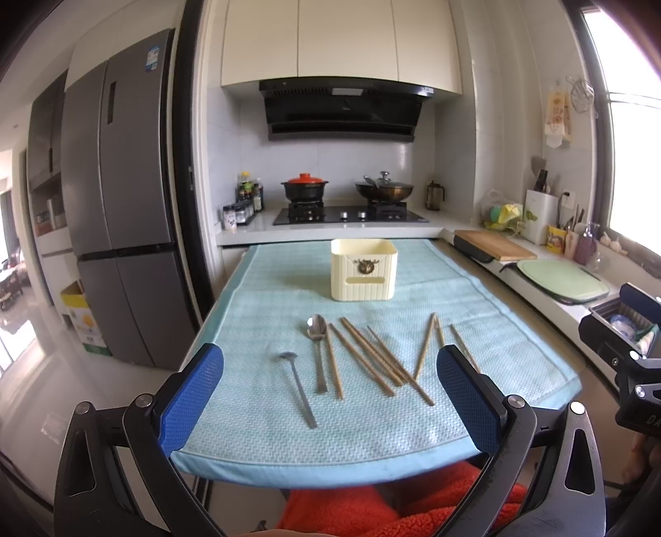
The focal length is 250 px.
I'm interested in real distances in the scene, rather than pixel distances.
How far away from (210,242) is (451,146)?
139.6cm

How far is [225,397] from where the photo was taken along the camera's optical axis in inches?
13.96

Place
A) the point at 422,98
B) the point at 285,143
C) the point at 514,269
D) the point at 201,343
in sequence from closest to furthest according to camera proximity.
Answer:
1. the point at 201,343
2. the point at 514,269
3. the point at 422,98
4. the point at 285,143

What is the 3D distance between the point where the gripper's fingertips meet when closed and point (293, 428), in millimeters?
262

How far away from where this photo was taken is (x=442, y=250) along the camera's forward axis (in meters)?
0.988

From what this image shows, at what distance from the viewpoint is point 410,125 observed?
1.271 metres

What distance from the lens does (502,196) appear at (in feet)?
3.423

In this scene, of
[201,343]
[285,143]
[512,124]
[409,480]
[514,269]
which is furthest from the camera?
[285,143]

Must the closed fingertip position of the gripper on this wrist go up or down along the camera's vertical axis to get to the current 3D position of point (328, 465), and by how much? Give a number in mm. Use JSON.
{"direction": "down", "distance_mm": 214}

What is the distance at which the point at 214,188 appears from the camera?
1011mm

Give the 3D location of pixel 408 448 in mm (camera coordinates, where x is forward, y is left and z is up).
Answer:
(277, -109, -239)

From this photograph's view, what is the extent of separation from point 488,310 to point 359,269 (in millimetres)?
362

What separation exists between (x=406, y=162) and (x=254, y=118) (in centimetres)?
100.6

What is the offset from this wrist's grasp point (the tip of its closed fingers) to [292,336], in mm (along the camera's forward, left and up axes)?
(384, 74, -96)

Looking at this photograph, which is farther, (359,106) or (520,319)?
(359,106)

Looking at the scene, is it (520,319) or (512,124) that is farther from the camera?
(512,124)

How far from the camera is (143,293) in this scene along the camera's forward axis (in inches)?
41.29

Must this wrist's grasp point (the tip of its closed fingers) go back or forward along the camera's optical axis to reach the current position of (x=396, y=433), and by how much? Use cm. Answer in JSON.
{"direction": "forward", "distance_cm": 16.4}

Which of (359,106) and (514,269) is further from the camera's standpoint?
(359,106)

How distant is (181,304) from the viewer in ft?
3.551

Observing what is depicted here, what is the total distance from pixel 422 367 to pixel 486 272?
1.822 ft

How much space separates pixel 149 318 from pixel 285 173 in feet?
3.810

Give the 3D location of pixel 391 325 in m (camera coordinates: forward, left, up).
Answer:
(0.537, -0.136, -0.113)

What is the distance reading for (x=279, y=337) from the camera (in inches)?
20.16

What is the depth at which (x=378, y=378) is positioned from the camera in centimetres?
39.2

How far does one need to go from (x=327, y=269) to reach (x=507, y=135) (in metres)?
1.172

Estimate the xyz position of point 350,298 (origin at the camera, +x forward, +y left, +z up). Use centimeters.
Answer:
(63.4, -5.5, -6.2)
